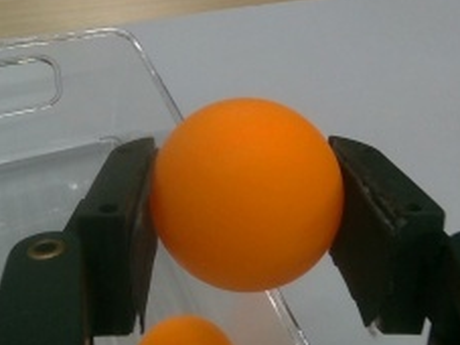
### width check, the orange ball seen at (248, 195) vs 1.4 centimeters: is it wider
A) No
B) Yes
B

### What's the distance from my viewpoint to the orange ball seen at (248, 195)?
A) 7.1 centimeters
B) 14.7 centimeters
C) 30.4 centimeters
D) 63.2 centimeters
A

